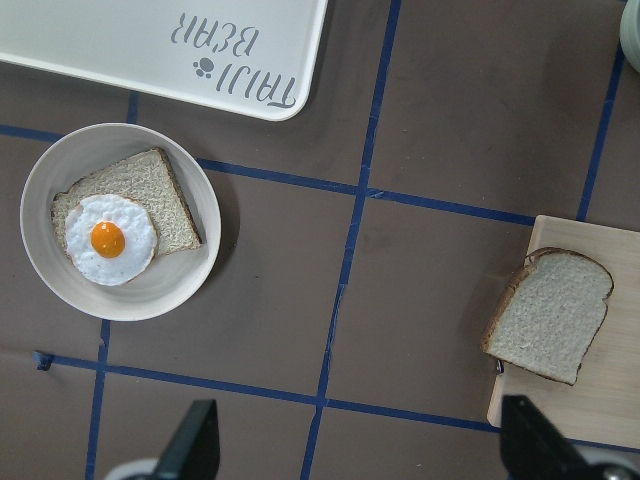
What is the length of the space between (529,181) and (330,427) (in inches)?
13.76

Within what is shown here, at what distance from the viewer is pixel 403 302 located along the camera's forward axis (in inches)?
19.97

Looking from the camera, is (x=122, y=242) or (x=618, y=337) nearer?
(x=122, y=242)

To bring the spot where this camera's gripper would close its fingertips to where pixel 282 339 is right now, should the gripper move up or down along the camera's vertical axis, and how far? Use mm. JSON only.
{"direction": "down", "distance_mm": 53}

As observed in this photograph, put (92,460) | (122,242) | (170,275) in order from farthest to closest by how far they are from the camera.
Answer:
(92,460), (170,275), (122,242)

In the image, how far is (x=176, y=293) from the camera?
19.04 inches

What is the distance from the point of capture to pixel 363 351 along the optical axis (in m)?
0.514

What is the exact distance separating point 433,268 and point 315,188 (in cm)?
15.5

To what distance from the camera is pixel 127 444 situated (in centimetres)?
52.6

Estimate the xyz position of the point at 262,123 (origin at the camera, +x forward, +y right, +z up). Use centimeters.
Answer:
(47.7, -6.5, 11.7)

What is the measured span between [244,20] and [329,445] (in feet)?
1.536

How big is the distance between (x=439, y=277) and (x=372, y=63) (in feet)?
0.774

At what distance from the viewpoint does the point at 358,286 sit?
503mm

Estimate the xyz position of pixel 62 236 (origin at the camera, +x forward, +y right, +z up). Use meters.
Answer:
(0.474, -0.270, 0.000)

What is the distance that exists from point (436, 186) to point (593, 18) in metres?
0.230

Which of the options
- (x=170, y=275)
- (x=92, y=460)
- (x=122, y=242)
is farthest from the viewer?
(x=92, y=460)

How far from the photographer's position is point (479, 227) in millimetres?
497

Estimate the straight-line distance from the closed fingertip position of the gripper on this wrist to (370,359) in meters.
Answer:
0.366

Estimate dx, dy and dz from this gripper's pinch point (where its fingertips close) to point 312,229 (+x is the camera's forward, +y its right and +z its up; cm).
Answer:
(33.4, -2.5, 6.8)

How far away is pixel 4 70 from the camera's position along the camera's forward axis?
1.527 ft

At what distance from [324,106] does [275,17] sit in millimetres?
99

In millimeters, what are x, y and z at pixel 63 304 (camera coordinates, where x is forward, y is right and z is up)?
(503, -286, -74)

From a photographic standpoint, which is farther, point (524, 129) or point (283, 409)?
point (283, 409)

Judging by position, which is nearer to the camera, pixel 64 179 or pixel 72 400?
pixel 64 179

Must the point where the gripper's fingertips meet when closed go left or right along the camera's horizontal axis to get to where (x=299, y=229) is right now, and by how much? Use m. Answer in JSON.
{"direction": "left", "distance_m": 0.039}

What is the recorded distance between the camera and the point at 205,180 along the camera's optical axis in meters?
0.458

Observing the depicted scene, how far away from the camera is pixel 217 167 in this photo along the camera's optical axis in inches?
19.04
